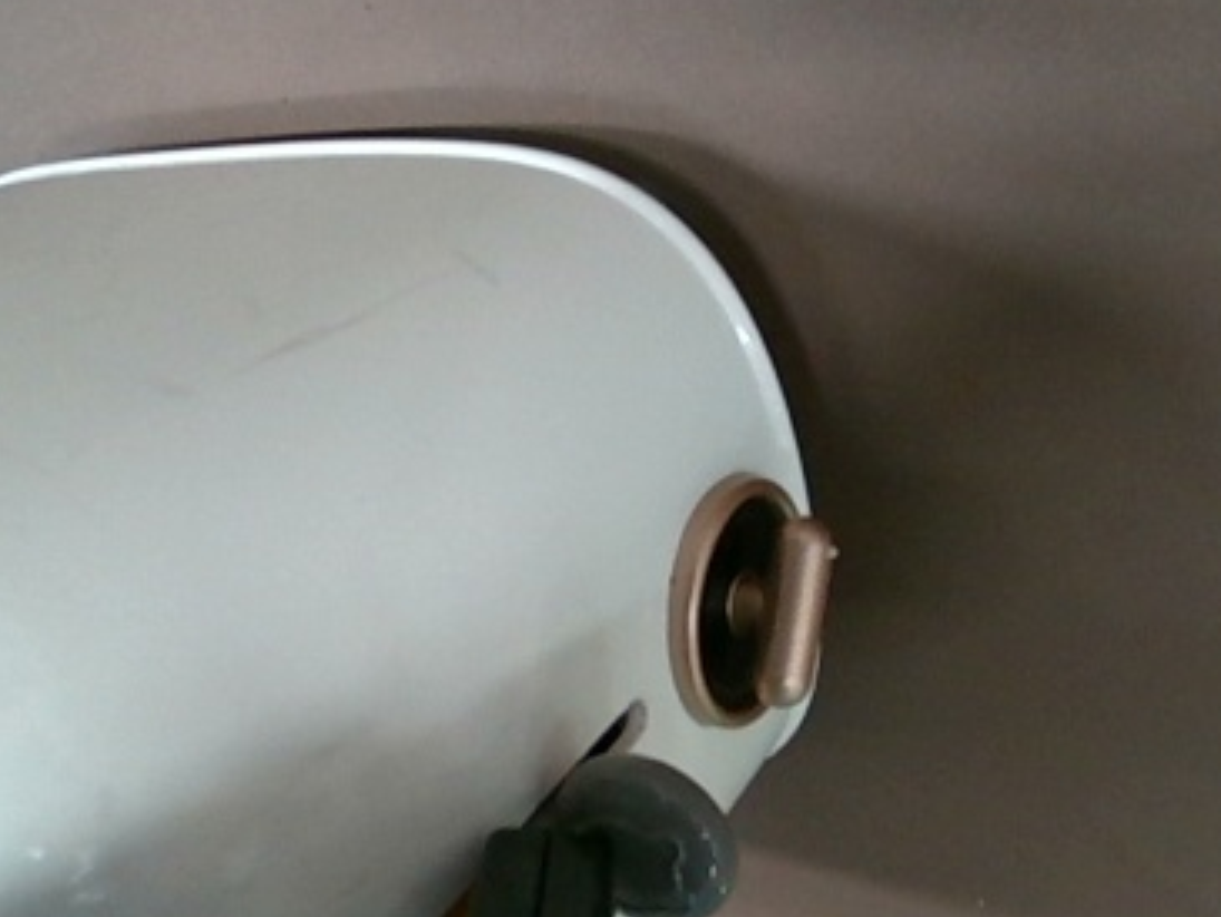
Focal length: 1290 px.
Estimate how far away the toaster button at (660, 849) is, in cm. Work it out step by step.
Real size ≈ 2.5 cm
Edges: (569, 773), (723, 901)
Size in the image = √((723 − 569)² + (901 − 773)²) = 200 px
Depth = focal length × real size ÷ size in the image = 1290 × 2.5 ÷ 200 = 16.1 cm
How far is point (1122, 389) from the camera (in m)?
0.199
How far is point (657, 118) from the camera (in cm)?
22.0
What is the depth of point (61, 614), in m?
0.133
